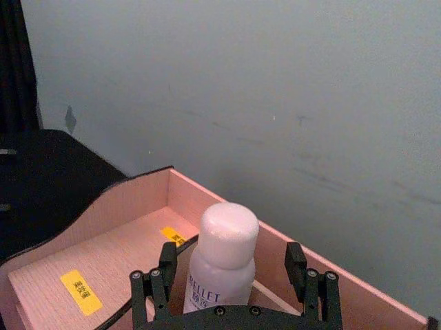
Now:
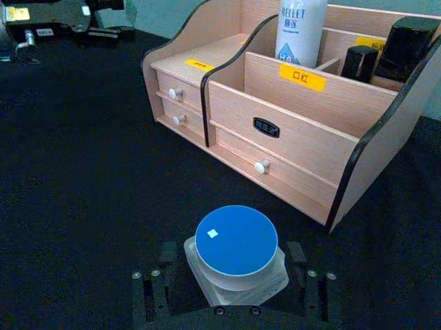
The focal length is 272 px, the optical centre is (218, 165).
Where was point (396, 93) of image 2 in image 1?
out of view
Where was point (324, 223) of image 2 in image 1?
out of view
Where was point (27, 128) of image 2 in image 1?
out of view
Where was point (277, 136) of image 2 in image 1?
out of view
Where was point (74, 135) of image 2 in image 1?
out of view
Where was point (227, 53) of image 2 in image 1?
[132, 257]
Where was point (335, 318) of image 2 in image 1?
on the gripper
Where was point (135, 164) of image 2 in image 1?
out of view
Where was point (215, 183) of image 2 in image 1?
out of view
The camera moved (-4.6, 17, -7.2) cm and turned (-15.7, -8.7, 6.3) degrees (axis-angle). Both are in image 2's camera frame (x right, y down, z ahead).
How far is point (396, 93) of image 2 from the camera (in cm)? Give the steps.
Same point in image 1: out of view, so can't triangulate
Estimated depth ≈ 20.8 cm
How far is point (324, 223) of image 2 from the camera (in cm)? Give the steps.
Same point in image 1: out of view, so can't triangulate
Estimated depth ≈ 23.9 cm
